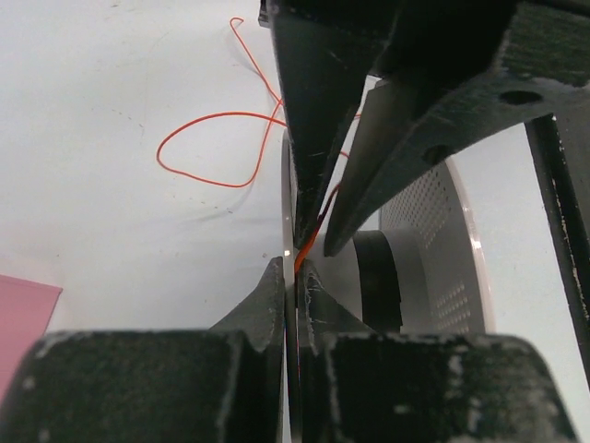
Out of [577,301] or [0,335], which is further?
[0,335]

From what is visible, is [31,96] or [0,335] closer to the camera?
[0,335]

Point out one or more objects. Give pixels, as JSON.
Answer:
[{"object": "thin orange cable", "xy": [213, 148]}]

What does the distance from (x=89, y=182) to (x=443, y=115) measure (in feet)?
1.32

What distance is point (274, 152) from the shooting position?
0.37 metres

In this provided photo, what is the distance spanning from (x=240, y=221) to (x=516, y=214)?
0.25 meters

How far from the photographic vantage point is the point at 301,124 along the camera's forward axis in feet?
0.33

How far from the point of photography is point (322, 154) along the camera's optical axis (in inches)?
4.39

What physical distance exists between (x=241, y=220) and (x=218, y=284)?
6.4 centimetres

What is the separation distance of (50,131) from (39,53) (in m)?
0.13

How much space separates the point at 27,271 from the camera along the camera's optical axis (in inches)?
14.39

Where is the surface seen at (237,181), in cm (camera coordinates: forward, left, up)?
(36.3, 6.1, 4.3)

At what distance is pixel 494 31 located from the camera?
63mm

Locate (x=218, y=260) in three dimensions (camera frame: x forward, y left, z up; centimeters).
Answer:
(33.8, 7.4, -3.4)

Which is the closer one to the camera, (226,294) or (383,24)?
(383,24)

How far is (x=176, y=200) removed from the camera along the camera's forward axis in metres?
0.37

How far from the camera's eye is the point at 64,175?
1.306 ft

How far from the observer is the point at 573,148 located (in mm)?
319
